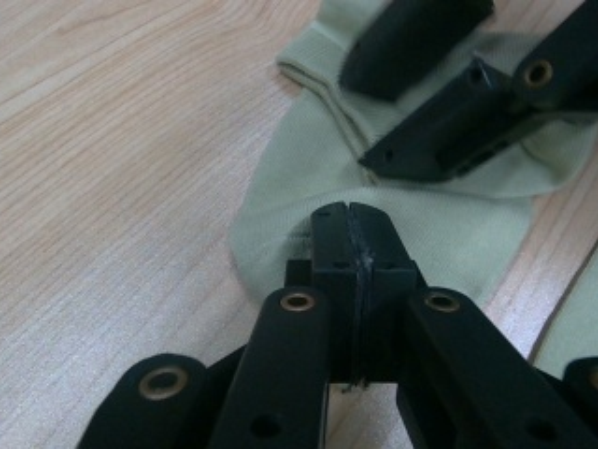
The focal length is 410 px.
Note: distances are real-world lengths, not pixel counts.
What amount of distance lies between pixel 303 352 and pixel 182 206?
0.244 feet

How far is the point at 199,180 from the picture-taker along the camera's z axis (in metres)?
0.12

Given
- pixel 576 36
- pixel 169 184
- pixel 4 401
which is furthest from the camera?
pixel 169 184

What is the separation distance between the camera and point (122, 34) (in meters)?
0.15

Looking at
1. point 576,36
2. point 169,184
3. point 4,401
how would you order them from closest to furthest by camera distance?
point 576,36, point 4,401, point 169,184

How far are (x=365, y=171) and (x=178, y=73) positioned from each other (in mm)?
75

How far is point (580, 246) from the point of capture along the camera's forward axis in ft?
0.38

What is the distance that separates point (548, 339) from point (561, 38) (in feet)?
0.25

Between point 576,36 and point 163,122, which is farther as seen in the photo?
point 163,122

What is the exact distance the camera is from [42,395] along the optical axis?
98mm

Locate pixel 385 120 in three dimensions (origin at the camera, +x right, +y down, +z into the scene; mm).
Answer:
(25, -30, 118)

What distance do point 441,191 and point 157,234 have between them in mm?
80

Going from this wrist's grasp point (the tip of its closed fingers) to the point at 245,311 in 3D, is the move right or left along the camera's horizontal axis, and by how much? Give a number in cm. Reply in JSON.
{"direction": "left", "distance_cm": 2.6}

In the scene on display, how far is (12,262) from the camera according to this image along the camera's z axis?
11.2 cm

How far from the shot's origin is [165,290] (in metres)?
0.11

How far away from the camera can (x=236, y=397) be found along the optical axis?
0.166 ft

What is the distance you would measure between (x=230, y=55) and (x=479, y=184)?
0.09m

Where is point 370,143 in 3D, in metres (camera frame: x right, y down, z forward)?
(0.020, -0.023, 0.114)

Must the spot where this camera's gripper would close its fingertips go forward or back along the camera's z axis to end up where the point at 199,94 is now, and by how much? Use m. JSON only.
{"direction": "forward", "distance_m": 0.022}

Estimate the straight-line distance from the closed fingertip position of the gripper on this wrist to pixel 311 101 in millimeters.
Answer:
50

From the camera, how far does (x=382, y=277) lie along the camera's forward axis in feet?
0.23

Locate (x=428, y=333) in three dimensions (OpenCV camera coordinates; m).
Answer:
(0.019, 0.016, 0.060)

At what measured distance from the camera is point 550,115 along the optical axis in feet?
0.26

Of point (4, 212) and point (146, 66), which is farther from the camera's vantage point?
point (146, 66)

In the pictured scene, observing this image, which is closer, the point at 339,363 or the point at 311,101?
the point at 339,363

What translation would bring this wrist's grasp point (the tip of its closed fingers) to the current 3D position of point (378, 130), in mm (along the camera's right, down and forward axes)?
(11, -35, 3)

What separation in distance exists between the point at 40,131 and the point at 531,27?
0.18 metres
